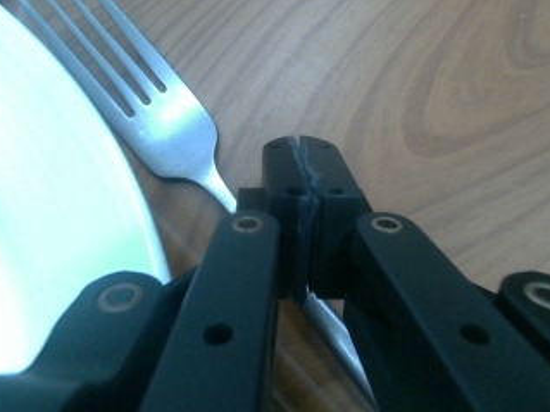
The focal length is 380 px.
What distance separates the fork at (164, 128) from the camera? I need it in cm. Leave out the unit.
11
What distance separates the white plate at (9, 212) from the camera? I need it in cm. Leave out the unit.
8
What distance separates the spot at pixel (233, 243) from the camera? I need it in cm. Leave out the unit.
7
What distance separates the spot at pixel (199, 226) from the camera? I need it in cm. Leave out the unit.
11
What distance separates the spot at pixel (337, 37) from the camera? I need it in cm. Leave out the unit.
11
